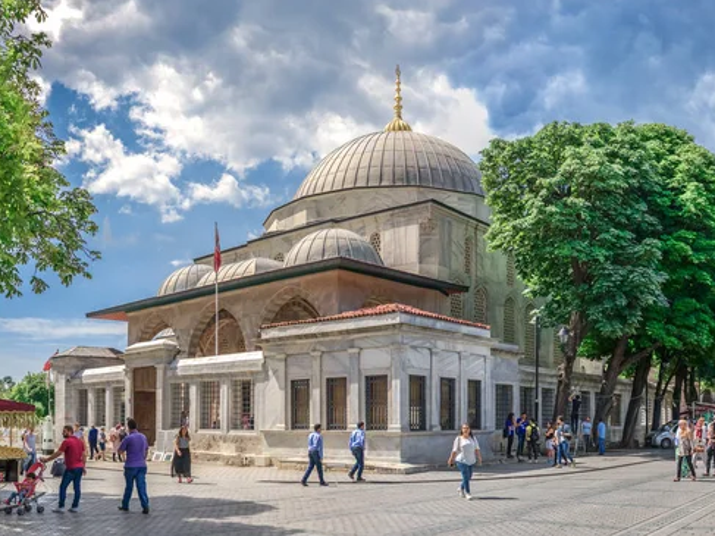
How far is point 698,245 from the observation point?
31445 mm

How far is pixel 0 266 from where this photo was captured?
15965mm

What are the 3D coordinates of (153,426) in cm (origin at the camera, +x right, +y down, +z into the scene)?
(-829, 644, 3500)

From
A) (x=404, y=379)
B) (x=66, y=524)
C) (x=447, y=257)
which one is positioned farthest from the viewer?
(x=447, y=257)

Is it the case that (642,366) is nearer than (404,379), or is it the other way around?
(404,379)

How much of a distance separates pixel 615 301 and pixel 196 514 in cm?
1912

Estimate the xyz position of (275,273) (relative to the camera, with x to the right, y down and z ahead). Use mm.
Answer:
(-3146, 224, 32925)

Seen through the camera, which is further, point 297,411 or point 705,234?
point 705,234

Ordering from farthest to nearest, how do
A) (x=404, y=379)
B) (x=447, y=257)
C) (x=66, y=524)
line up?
(x=447, y=257) → (x=404, y=379) → (x=66, y=524)

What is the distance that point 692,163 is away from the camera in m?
32.2

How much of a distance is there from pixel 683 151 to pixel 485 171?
7813mm

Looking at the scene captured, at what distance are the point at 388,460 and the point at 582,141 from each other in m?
15.3

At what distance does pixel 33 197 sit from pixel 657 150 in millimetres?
25308

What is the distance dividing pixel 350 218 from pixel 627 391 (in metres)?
18.9

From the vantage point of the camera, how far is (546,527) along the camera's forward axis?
40.4ft

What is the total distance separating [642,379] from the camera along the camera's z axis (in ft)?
124

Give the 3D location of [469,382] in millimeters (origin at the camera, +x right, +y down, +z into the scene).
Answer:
(3474, 3565, 26690)

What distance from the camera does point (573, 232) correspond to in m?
30.8

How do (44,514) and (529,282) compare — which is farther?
(529,282)

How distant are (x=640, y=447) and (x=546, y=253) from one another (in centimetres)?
1640

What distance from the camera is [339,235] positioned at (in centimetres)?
3464

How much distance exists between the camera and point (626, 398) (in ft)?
155

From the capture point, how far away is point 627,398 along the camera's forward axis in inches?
1863
